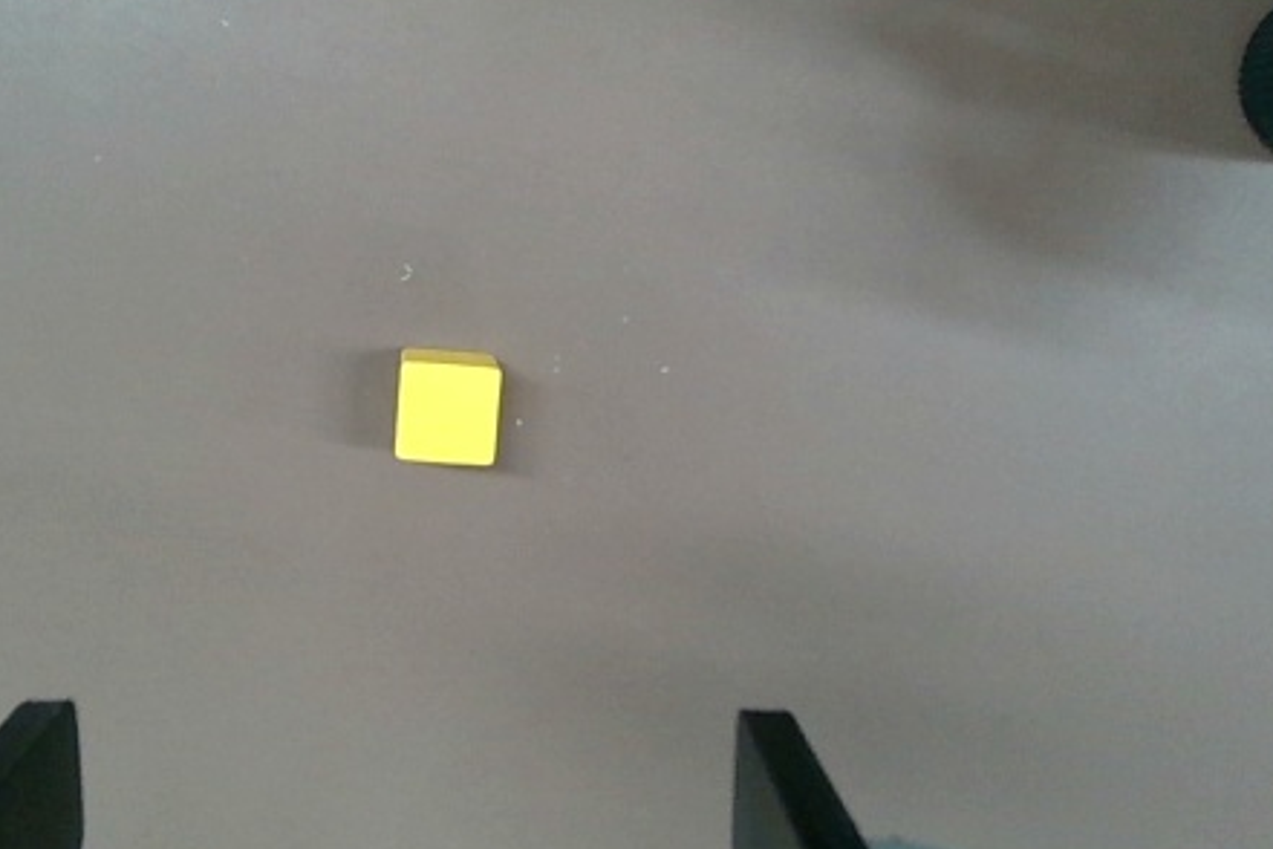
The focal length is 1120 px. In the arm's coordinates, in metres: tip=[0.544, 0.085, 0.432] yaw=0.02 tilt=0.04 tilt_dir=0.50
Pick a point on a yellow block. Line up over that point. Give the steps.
Yellow block: pixel (448, 397)
Going straight down, the gripper lands at: (435, 376)
Error right in the image ≈ 0.007 m
Error up in the image ≈ -0.011 m
Image right, in the arm's axes = (cos(yaw), sin(yaw)) = (cos(0.02), sin(0.02)) = (1.000, 0.020)
Image up, in the arm's axes = (-sin(yaw), cos(yaw)) = (-0.020, 1.000)
Move = error right · image right + error up · image up = 0.007 · (1.000, 0.020) + (-0.011) · (-0.020, 1.000) = (0.007, -0.011) m
Goal = tip + move = (0.544, 0.085) + (0.007, -0.011) = (0.551, 0.074) m
Length of the move = √(0.007² + (-0.011)²) = 0.013 m
Lined up before the move (within 0.02 m)? 0.013 < 0.02, so yes
